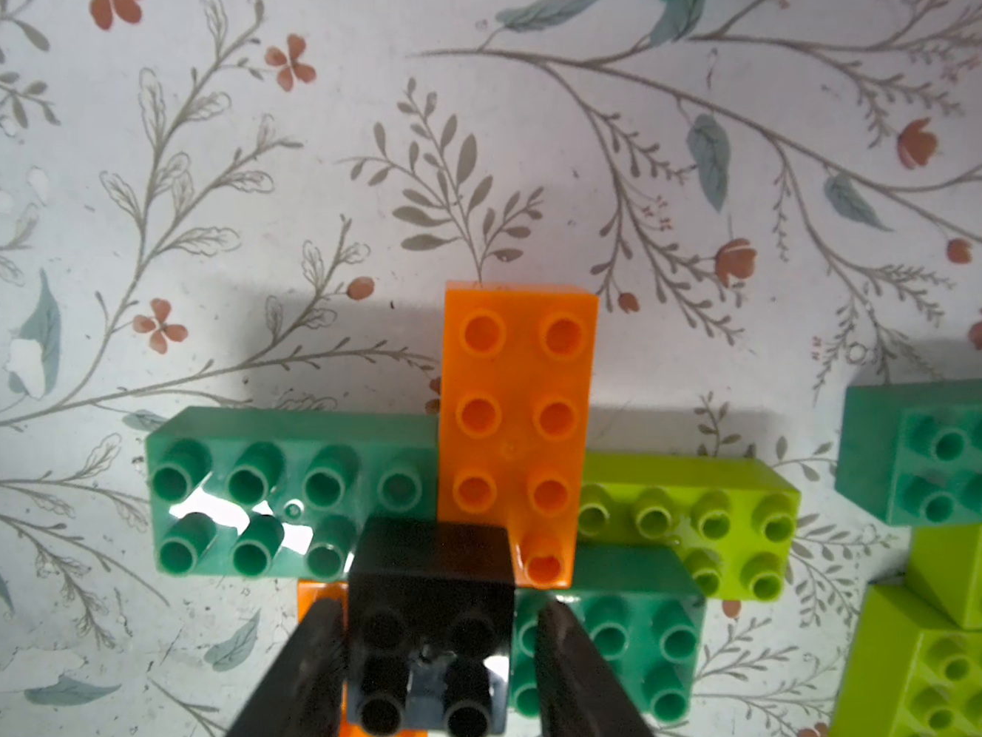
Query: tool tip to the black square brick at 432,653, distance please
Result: About 0.4 cm.
